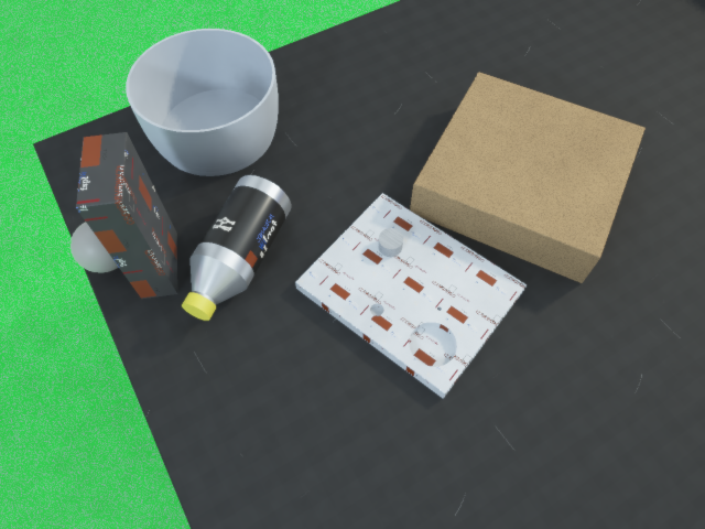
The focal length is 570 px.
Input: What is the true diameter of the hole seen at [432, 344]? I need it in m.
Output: 0.047 m
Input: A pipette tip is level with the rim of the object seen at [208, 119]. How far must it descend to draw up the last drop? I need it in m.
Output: 0.083 m
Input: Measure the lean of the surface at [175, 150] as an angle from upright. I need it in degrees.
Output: 4°
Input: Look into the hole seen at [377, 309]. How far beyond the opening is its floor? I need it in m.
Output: 0.006 m
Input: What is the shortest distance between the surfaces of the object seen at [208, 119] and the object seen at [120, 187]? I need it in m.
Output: 0.074 m
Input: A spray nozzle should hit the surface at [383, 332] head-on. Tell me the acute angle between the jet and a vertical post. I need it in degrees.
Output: 0°
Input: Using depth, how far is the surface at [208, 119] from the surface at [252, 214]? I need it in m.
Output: 0.212 m
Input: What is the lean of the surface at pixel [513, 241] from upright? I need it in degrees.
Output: 0°
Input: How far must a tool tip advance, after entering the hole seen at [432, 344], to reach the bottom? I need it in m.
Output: 0.010 m
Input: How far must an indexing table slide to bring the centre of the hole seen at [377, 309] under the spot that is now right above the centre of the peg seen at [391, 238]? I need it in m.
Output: 0.077 m
